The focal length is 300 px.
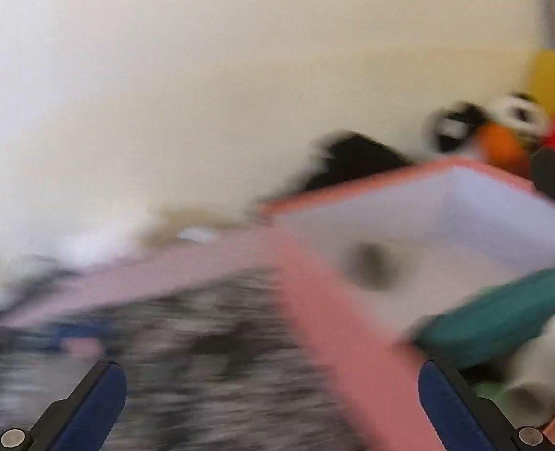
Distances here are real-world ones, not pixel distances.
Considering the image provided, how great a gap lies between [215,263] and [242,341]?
0.181 m

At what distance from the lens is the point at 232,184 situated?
2.191ft

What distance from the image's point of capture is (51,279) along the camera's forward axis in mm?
575

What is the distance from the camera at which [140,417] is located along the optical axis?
281mm

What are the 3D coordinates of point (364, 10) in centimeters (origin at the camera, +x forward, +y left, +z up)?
(56.4, -17.7, 44.0)

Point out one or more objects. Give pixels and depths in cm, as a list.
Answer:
- speckled rug [203, 411]: 28.5 cm

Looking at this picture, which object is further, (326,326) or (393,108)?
(393,108)

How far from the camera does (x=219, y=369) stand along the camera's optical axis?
334 millimetres

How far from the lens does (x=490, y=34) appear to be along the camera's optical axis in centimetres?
61.0

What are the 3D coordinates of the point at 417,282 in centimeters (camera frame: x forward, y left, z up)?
(40.4, -18.2, -7.2)

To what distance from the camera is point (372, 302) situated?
38.7cm

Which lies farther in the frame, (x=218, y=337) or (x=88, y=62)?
(x=88, y=62)

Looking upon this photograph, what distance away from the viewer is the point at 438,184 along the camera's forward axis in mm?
434

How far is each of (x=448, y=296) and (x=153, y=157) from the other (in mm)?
563

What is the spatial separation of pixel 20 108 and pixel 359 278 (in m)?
0.722

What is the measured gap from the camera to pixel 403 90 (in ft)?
2.121

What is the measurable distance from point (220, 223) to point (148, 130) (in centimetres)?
24.2

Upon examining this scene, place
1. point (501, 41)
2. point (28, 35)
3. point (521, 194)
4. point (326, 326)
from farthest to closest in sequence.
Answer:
point (501, 41) > point (28, 35) > point (521, 194) > point (326, 326)
